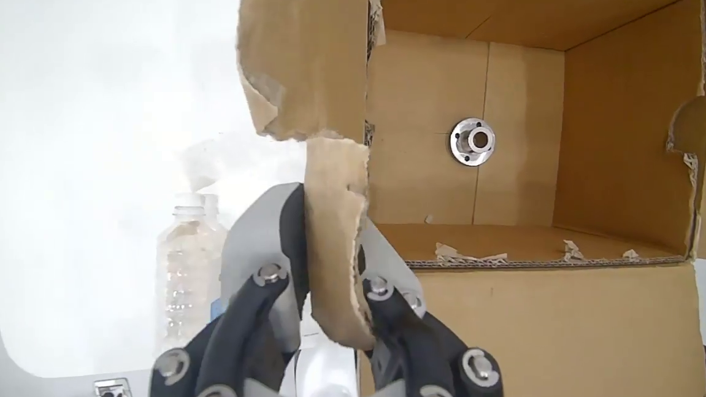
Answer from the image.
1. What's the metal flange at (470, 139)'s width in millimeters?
About 53 mm.
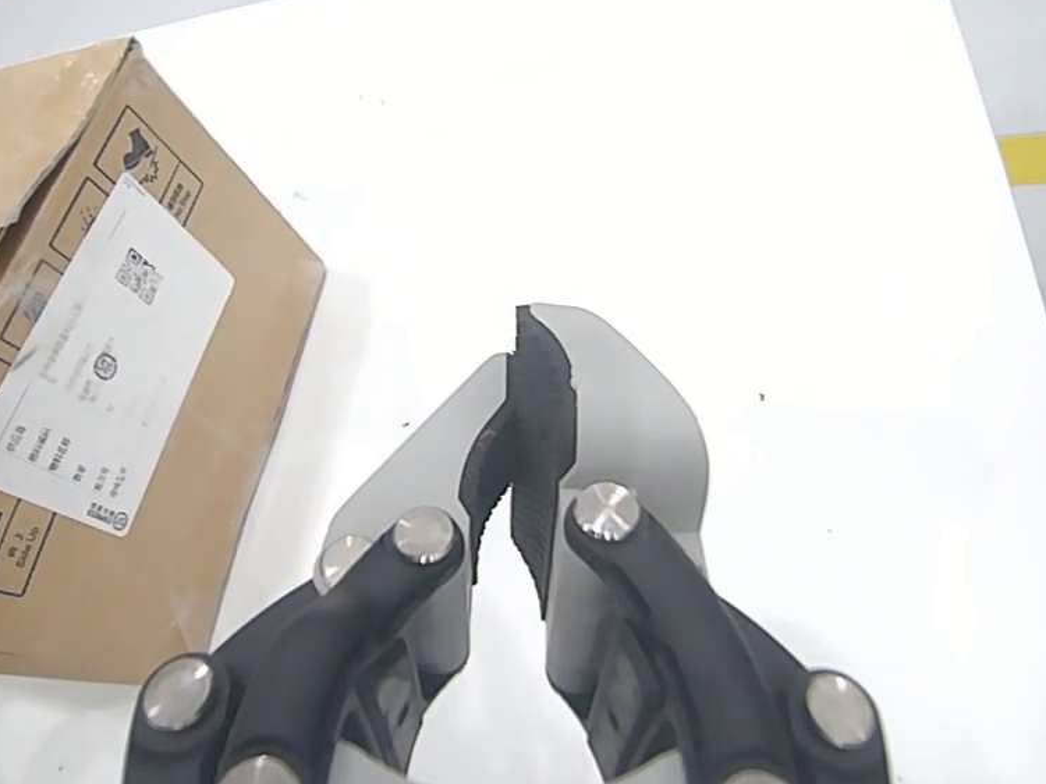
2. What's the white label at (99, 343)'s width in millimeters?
About 68 mm.
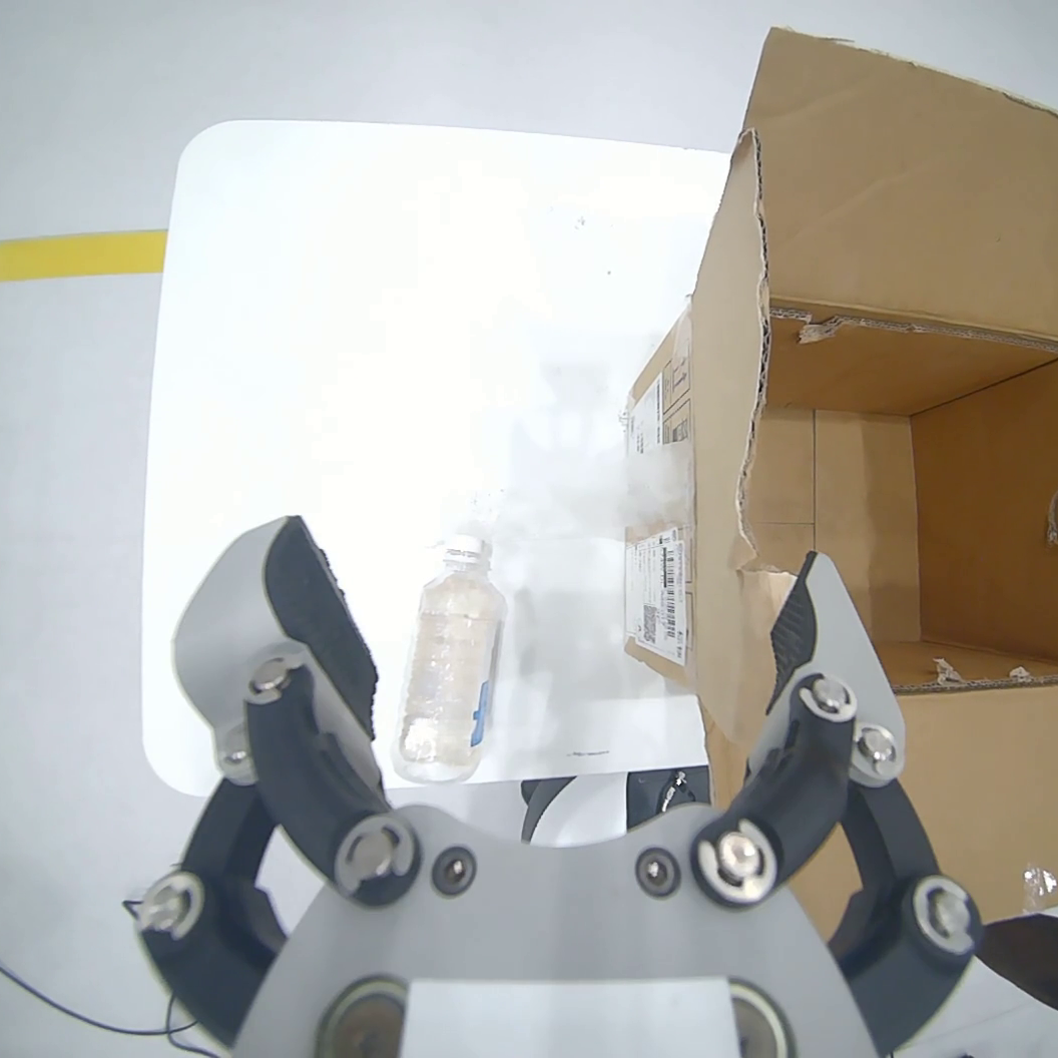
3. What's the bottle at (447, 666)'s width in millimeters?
About 67 mm.
